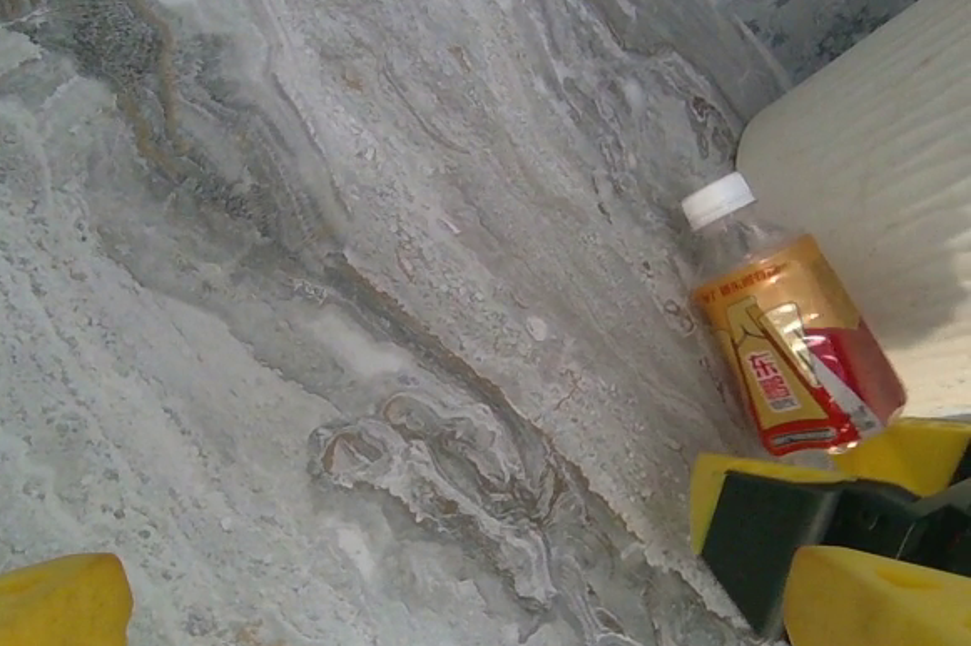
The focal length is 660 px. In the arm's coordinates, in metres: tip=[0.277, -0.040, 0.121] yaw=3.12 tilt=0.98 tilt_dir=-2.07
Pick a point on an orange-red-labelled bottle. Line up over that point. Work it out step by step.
Orange-red-labelled bottle: at (821, 386)
Spot straight below the gripper: (233, 595)
Gap right in the image ≈ 0.237 m
Gap up in the image ≈ 0.087 m
Image right, in the arm's axes = (cos(yaw), sin(yaw)) = (cos(3.12), sin(3.12)) = (-1.000, 0.022)
Image up, in the arm's axes = (-sin(yaw), cos(yaw)) = (-0.022, -1.000)
Move = gap right * image right + gap up * image up = 0.237 * (-1.000, 0.022) + 0.087 * (-0.022, -1.000) = (-0.239, -0.082) m
Target = tip + move = (0.277, -0.040) + (-0.239, -0.082) = (0.038, -0.122) m
Distance to move = sqrt((-0.239)^2 + (-0.082)^2) = 0.253 m
Lined up already (within 0.02 m)? 0.253 >= 0.02, so no
